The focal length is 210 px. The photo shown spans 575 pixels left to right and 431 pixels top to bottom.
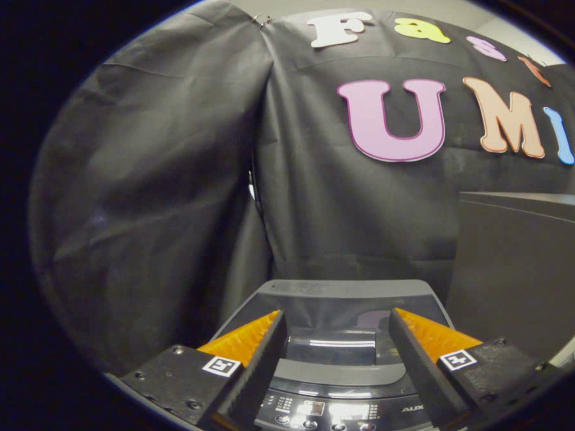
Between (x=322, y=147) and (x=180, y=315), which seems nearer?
(x=180, y=315)

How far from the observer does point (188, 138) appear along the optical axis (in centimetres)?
36.0

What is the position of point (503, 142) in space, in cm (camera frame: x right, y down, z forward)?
(49.1, -22.7, 26.7)

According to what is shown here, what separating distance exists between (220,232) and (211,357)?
0.406 metres

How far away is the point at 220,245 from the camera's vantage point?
458 millimetres

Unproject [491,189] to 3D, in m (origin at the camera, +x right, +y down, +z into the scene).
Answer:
(0.466, -0.085, 0.314)

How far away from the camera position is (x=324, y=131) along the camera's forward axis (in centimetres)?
46.4

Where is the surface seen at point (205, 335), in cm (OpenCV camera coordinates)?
(-19.6, 27.9, 35.4)

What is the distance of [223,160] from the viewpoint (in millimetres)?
452

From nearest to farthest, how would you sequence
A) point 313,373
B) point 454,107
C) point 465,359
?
point 465,359, point 313,373, point 454,107

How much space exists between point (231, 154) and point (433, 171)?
0.467 meters

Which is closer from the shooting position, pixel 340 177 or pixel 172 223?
pixel 172 223

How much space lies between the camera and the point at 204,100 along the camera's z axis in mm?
374

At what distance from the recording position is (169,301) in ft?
0.996

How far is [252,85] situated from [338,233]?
0.507 metres

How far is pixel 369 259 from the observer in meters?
0.471

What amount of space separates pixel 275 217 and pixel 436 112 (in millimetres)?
492

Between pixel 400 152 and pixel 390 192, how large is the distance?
109 millimetres

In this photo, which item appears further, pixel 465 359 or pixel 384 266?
pixel 384 266

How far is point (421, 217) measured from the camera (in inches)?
15.95

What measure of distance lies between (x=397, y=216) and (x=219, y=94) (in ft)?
1.772

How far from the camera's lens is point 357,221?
0.468m

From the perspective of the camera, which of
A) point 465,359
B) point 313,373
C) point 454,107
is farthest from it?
point 454,107
